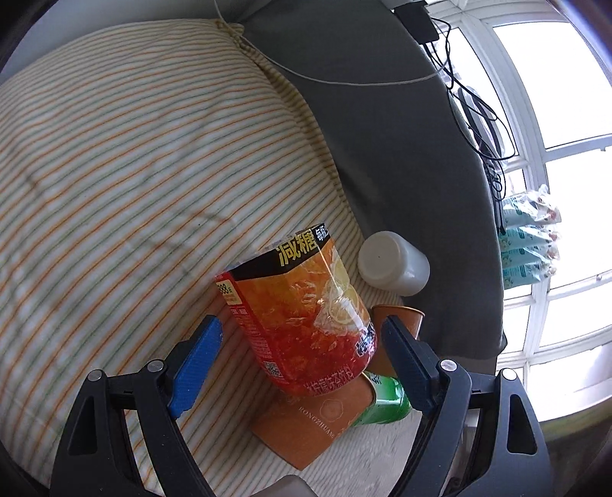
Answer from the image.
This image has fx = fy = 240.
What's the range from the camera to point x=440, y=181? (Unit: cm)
Approximately 27.4 centimetres
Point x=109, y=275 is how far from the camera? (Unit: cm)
Approximately 10.5 centimetres
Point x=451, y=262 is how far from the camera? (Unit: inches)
Approximately 13.3 inches
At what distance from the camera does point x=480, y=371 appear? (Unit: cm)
Approximately 46.0 centimetres
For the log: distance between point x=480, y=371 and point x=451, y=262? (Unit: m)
Approximately 0.425 metres
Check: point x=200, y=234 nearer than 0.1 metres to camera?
No
